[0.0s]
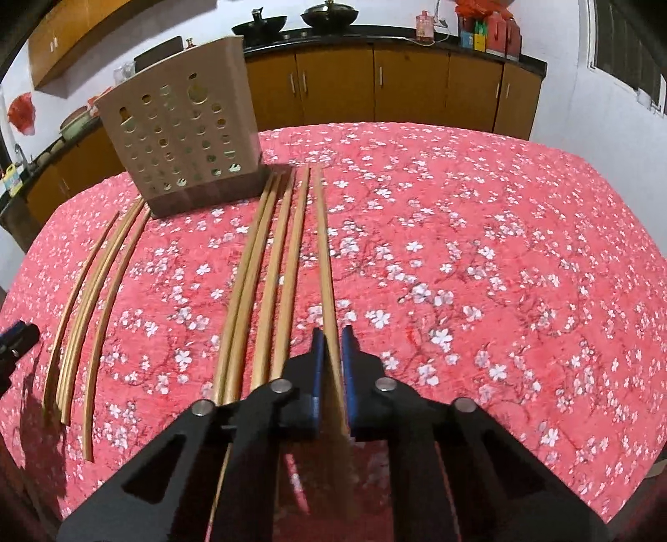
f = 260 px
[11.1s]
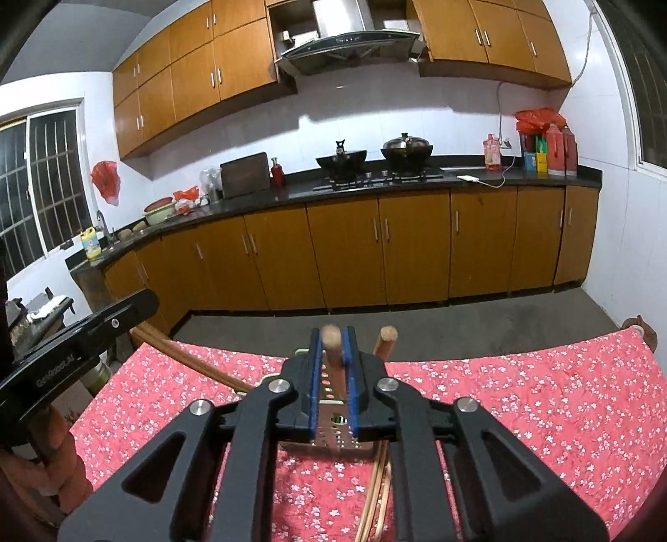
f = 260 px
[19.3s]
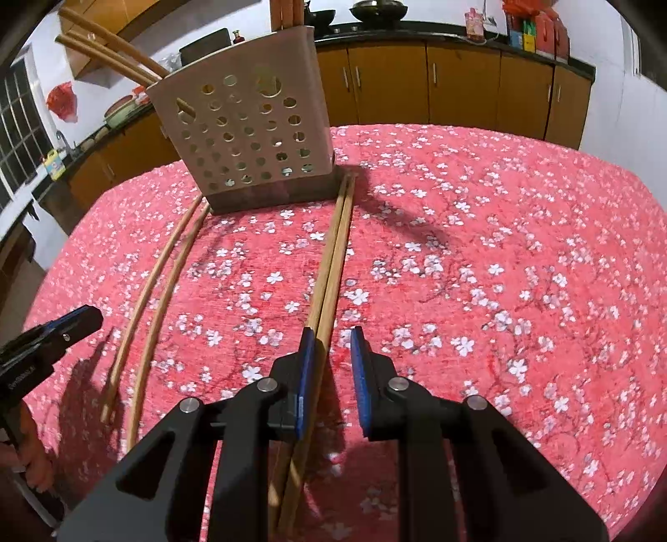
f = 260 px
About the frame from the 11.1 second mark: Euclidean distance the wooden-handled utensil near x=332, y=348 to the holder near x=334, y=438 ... 8.0 inches
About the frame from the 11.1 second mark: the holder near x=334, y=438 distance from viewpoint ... 9.4 inches
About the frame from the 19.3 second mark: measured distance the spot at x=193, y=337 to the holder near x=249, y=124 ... 6.0 inches
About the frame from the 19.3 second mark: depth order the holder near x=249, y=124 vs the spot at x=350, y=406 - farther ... The holder near x=249, y=124
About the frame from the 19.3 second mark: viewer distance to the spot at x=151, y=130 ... 44.4 inches
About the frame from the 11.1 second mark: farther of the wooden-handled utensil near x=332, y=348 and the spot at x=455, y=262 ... The spot at x=455, y=262
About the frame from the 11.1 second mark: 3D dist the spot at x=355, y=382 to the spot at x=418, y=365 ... 13.6 inches
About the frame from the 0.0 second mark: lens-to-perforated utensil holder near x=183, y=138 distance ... 6.2 inches
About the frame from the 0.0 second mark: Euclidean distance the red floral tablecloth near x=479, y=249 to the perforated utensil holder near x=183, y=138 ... 9.4 inches
